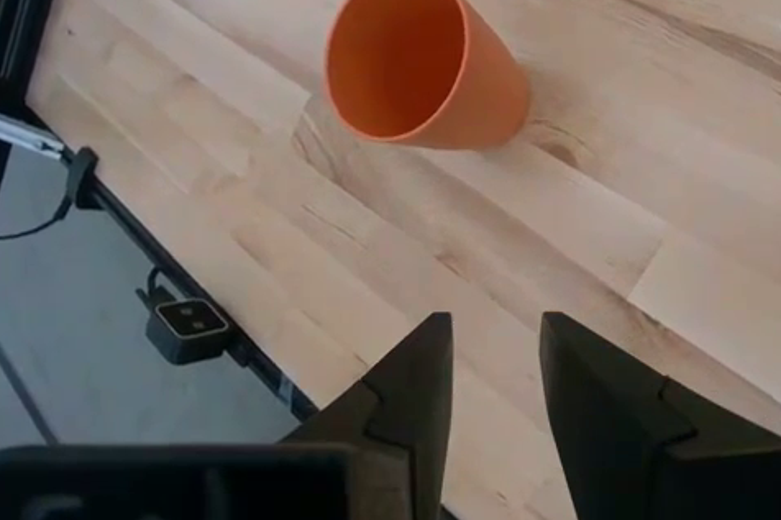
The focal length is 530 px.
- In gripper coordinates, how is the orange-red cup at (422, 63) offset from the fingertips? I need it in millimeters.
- 27 mm to the left / 45 mm up / 223 mm forward
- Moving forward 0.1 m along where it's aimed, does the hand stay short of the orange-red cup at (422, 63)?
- Yes
